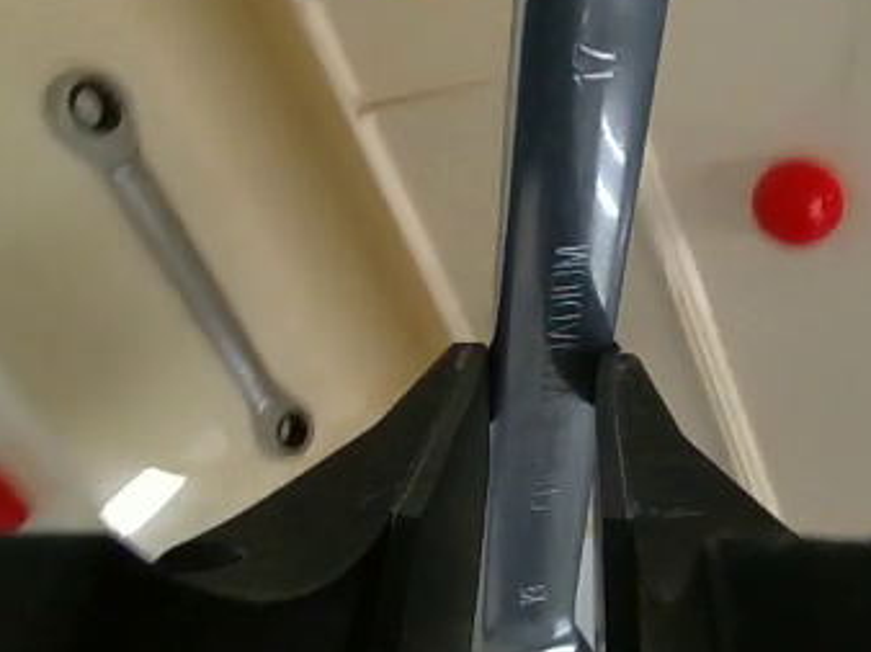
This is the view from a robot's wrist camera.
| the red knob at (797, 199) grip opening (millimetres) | 19 |
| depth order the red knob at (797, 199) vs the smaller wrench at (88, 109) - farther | smaller wrench |
